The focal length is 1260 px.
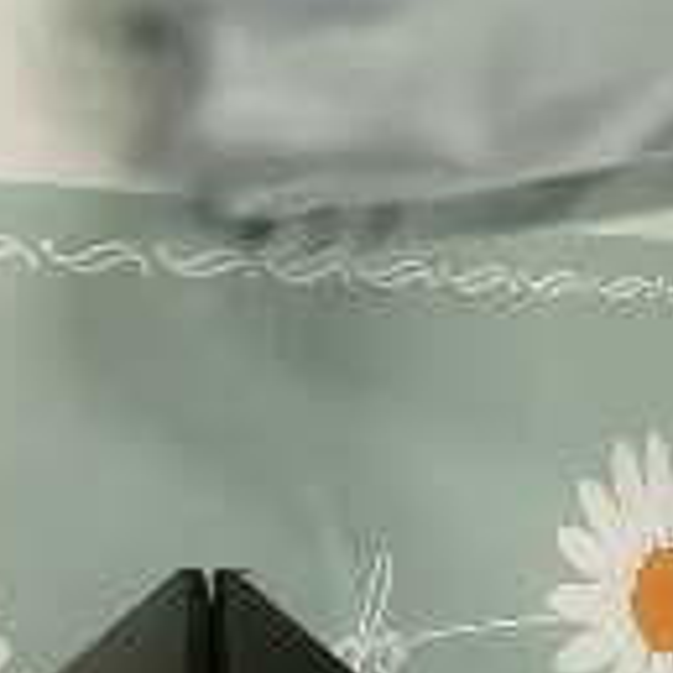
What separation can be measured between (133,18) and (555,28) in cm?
17.1

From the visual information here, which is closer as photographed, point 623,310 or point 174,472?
point 174,472

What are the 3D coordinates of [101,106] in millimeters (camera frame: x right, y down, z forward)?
(-65, -64, 350)

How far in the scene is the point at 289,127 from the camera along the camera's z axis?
0.389 metres

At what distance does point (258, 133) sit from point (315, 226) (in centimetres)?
3.4

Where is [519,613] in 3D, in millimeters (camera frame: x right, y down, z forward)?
(61, 92, 419)

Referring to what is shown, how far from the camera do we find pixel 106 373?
1.119 ft

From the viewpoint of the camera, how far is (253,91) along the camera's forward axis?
1.255ft

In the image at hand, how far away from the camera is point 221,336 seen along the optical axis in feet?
1.196

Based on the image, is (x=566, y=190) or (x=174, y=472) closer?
(x=174, y=472)

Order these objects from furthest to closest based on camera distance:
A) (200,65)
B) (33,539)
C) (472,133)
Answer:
1. (472,133)
2. (200,65)
3. (33,539)

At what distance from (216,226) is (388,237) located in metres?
0.065

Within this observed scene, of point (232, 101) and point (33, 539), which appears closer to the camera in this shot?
point (33, 539)

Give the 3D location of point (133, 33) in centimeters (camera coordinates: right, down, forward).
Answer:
(-5.8, -8.6, 36.0)

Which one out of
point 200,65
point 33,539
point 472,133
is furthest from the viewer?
point 472,133

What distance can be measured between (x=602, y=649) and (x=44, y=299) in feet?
0.770

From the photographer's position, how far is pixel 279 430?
37.2 centimetres

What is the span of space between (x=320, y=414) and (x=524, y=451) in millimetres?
85

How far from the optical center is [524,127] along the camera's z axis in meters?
0.449

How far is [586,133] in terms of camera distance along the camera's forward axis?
46.8 cm

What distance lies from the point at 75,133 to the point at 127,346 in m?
0.061

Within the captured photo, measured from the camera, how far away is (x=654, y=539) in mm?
464

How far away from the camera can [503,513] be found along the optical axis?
1.380 ft
